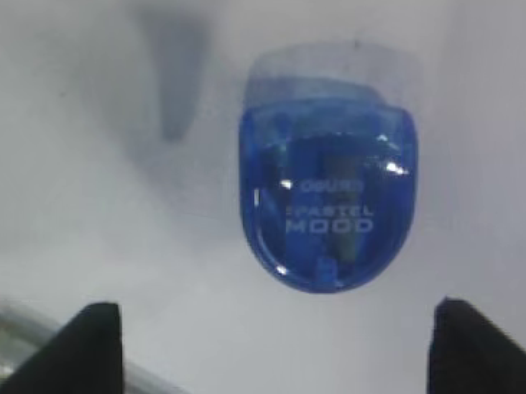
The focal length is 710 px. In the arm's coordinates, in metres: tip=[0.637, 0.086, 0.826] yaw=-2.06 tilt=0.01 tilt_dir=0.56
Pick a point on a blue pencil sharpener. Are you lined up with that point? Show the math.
Blue pencil sharpener: pixel (331, 191)
Where the gripper would land: (275, 273)
Error right in the image ≈ 0.011 m
Error up in the image ≈ 0.018 m
Image right, in the arm's axes = (cos(yaw), sin(yaw)) = (cos(-2.06), sin(-2.06)) = (-0.470, -0.883)
Image up, in the arm's axes = (-sin(yaw), cos(yaw)) = (0.883, -0.470)
Move = error right × image right + error up × image up = 0.011 × (-0.470, -0.883) + 0.018 × (0.883, -0.470) = (0.011, -0.018) m
Target = tip + move = (0.637, 0.086) + (0.011, -0.018) = (0.648, 0.068) m
Distance to move = √(0.011² + (-0.018)²) = 0.021 m
Lined up (within 0.02 m)? 0.021 ≥ 0.02, so no
